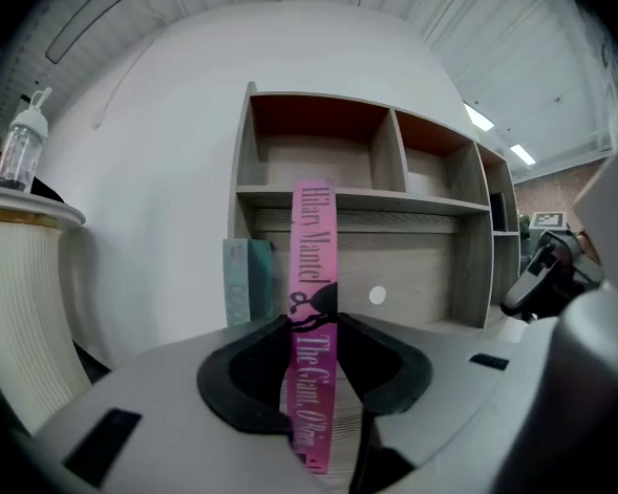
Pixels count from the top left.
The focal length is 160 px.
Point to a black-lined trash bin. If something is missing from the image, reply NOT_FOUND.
NOT_FOUND
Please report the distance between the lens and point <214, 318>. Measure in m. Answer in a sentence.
The distance from the camera to point <214, 318> is 0.363 meters.
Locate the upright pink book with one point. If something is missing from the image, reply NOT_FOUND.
<316, 247>
